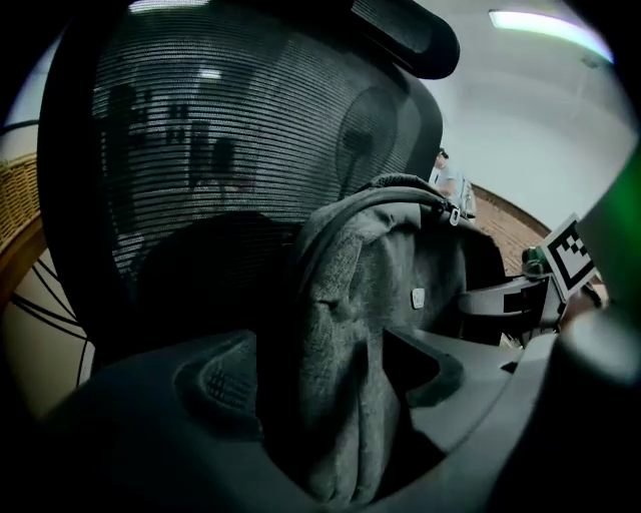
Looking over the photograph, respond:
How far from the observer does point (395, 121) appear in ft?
0.493

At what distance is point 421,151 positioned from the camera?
199mm

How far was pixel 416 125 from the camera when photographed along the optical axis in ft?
0.553
